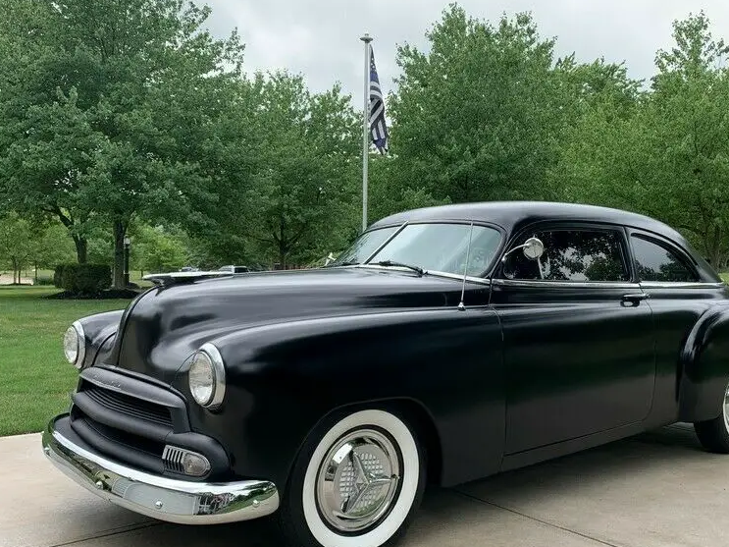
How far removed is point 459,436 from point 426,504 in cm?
79

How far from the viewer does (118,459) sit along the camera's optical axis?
3162 millimetres

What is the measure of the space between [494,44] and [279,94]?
357 inches

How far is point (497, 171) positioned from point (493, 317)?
2022 cm

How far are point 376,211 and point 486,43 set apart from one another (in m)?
6.42

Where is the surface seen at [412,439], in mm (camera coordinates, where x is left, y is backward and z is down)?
(-214, -3328, 739)

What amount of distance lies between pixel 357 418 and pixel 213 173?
805 inches

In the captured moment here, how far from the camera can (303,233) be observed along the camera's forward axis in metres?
30.0

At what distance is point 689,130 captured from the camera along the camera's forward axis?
19.3m

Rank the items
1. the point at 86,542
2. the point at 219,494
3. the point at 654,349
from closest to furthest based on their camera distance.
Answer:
the point at 219,494
the point at 86,542
the point at 654,349

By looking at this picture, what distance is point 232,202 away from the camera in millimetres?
23154

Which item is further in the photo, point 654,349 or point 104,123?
point 104,123

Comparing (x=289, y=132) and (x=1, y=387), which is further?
(x=289, y=132)

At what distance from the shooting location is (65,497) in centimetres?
412

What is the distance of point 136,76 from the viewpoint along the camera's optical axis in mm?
21739

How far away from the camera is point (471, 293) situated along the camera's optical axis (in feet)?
12.2

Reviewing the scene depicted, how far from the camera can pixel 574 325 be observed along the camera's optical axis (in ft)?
13.0

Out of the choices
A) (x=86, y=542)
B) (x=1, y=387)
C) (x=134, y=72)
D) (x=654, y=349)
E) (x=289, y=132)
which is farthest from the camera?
(x=289, y=132)

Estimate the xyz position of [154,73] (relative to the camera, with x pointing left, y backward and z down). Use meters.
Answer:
(6.12, -22.77, -5.85)

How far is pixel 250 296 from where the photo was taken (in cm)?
355

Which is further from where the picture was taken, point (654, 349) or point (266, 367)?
point (654, 349)

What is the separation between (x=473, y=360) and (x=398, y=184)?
20731 mm

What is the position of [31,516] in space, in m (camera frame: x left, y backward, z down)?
(1.65, -3.83, 1.21)
